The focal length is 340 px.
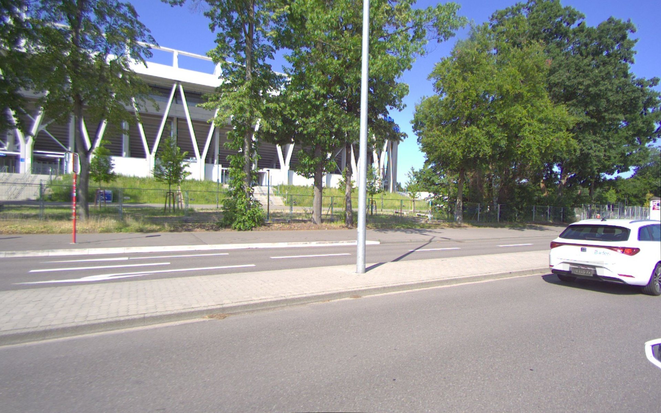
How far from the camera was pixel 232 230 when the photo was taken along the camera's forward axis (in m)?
17.4

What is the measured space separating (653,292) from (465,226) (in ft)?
68.1

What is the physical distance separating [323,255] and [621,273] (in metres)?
7.53

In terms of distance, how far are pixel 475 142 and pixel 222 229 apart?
702 inches

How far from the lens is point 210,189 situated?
5422 cm

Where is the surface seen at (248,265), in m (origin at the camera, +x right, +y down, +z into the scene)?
(-2.20, 1.42, 8.80)

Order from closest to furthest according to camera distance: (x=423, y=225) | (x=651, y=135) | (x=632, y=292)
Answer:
(x=632, y=292) < (x=423, y=225) < (x=651, y=135)

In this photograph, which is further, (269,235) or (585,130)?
(585,130)

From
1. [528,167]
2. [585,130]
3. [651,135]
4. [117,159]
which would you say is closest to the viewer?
[585,130]

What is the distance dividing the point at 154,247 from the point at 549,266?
38.9ft

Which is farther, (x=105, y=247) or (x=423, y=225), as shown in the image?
(x=423, y=225)

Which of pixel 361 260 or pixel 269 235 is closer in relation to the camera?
pixel 361 260

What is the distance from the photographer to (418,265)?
8.48 metres

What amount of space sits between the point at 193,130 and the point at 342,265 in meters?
72.0

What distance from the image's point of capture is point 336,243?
15.2m

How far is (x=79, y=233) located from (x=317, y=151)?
12694mm

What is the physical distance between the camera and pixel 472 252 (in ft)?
42.0

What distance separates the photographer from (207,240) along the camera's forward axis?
13.4 metres

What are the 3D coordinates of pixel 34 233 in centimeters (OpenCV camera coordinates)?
(-1212, 95, 1375)

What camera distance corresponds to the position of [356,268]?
759 cm

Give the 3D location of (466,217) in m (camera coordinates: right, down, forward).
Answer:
(13.89, 0.86, 35.24)

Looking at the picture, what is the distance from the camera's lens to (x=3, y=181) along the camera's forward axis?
145 ft

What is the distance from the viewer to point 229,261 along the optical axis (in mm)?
9671
